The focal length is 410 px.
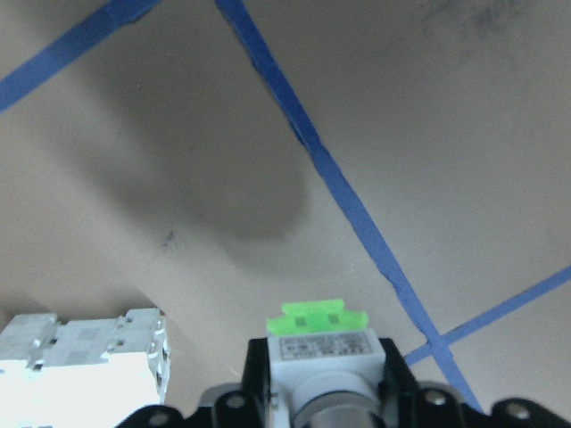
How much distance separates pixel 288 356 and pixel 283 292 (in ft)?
0.312

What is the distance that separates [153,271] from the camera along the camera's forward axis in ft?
0.693

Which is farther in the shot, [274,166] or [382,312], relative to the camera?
[382,312]

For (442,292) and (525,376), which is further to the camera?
(525,376)

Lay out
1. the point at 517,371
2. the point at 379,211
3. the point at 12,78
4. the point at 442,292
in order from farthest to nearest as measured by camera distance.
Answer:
the point at 517,371
the point at 442,292
the point at 379,211
the point at 12,78

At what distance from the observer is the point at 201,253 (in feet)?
0.689

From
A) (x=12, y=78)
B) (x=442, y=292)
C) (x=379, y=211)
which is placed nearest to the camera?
(x=12, y=78)

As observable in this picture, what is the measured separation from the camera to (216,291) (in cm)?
22.0

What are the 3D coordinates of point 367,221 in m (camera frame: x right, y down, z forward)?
(0.040, 0.005, 0.213)

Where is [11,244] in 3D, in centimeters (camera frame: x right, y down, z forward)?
(-13.4, 1.6, 19.8)

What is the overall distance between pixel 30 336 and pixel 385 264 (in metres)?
0.181

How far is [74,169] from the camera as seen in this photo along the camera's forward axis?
187 millimetres

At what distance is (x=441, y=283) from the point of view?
23.3 centimetres

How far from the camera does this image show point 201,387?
0.800ft

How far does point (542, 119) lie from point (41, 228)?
0.814 feet

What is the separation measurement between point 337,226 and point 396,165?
0.042 m

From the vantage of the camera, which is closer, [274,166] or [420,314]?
[274,166]

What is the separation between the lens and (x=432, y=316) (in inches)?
9.52

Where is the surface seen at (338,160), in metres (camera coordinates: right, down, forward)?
(0.023, -0.025, 0.199)

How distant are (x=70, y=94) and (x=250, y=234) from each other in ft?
0.332

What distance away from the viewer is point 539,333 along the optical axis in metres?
0.256

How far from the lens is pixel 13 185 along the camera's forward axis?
18.7cm

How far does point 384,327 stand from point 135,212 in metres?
0.152
